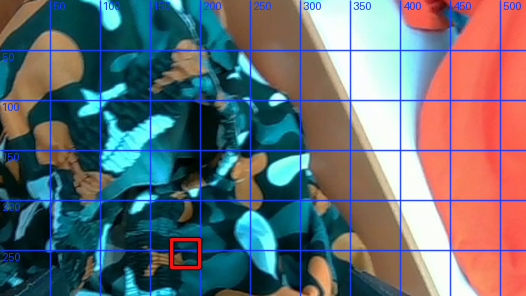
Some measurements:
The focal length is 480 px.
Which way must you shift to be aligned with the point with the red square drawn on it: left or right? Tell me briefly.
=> I'm going with left.
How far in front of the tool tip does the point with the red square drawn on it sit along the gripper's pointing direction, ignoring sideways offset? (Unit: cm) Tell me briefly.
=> Approx. 6.7cm.
